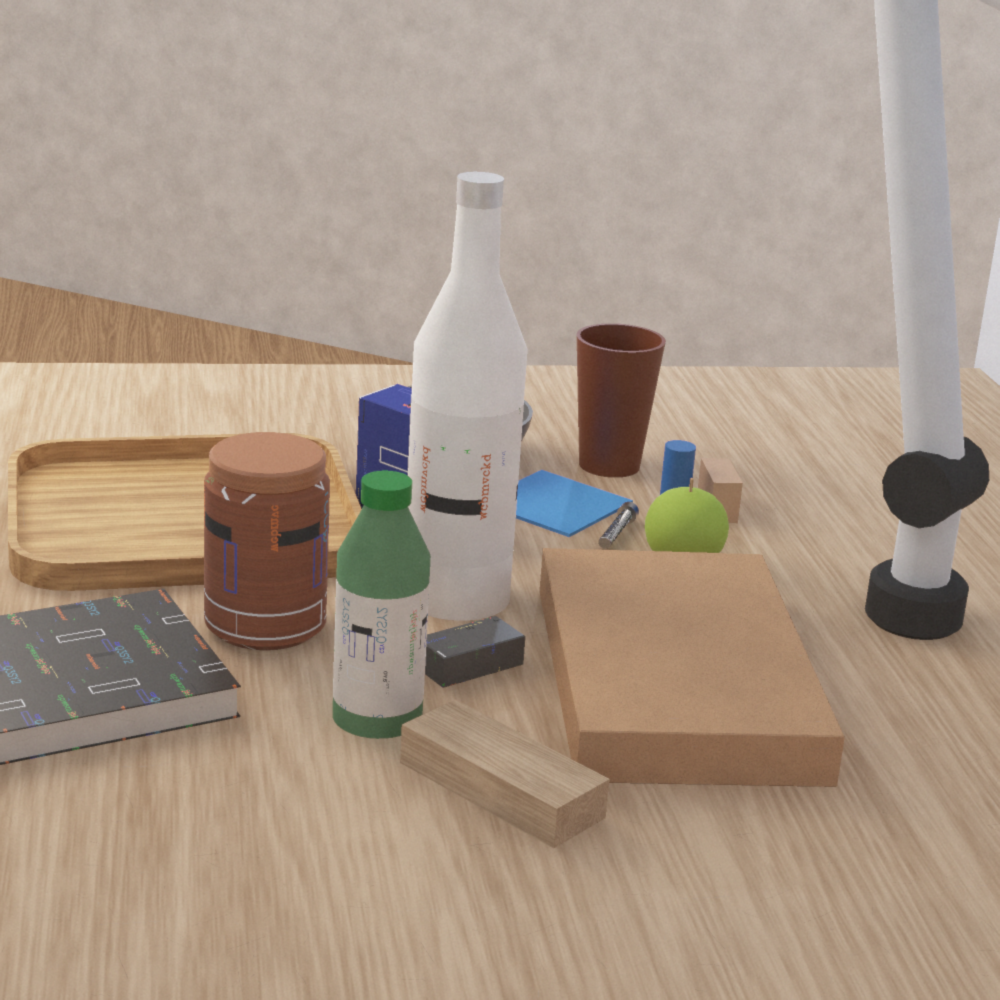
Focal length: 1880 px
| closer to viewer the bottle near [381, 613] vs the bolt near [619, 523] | bottle |
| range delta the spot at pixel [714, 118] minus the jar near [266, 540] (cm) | 278 |
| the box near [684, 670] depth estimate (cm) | 118 |
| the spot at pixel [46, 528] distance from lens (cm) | 139 |
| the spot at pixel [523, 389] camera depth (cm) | 126 |
